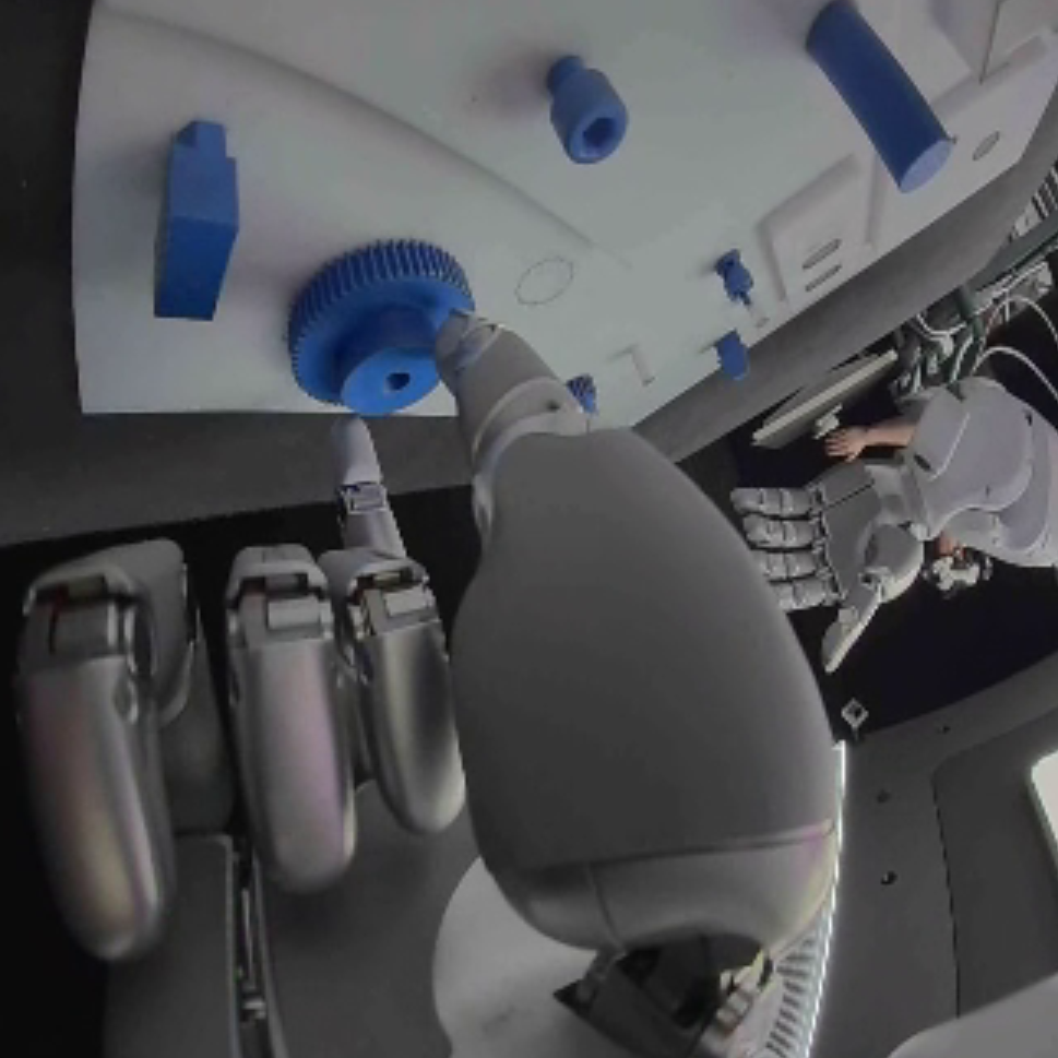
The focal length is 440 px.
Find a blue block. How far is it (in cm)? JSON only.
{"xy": [194, 240], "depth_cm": 6.0}
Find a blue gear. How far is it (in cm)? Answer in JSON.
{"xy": [365, 325], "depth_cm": 12.1}
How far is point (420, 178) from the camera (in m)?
0.10
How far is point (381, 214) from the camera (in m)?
0.10
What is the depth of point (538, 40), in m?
0.06
